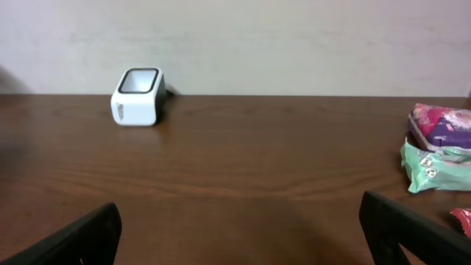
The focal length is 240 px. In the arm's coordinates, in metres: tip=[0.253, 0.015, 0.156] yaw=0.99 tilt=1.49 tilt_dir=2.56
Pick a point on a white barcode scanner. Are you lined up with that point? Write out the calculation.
White barcode scanner: pixel (137, 96)
Going straight down, the gripper lands: below the image
Gap right in the image: about -0.187 m
Gap up in the image: about 0.365 m
Image right, in the arm's axes = (cos(yaw), sin(yaw)) = (cos(0.99), sin(0.99)) = (0.549, 0.836)
Image up, in the arm's axes = (-sin(yaw), cos(yaw)) = (-0.836, 0.549)
Move = gap right * image right + gap up * image up = -0.187 * (0.549, 0.836) + 0.365 * (-0.836, 0.549) = (-0.408, 0.044) m
Target = tip + move = (0.253, 0.015) + (-0.408, 0.044) = (-0.155, 0.059) m
Length of the move = sqrt((-0.408)^2 + 0.044^2) = 0.410 m
Lined up (within 0.02 m)? 0.410 >= 0.02, so no
